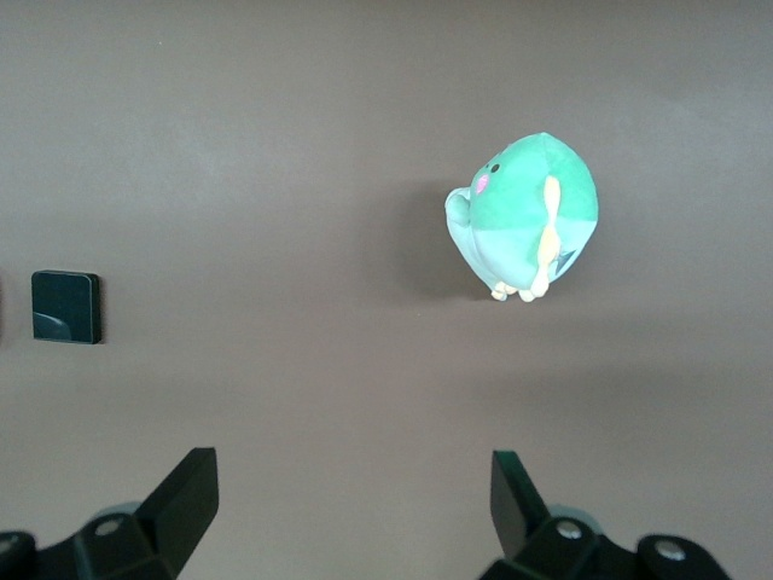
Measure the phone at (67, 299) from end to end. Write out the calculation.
True size ~ 8.5 cm
Endpoints: (67, 272), (67, 342)
Apparent size = 342 - 272 = 70 px
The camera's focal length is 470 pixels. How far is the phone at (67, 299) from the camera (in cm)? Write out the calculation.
Distance from the camera = focal length * true size / apparent size = 470 * 8.5 / 70 = 57.1 cm
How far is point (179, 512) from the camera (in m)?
0.123
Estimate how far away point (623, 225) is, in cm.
53.4
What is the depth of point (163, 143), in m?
0.535
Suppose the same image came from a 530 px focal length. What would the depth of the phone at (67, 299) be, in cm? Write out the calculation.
Distance from the camera = focal length * true size / apparent size = 530 * 8.5 / 70 = 64.4 cm
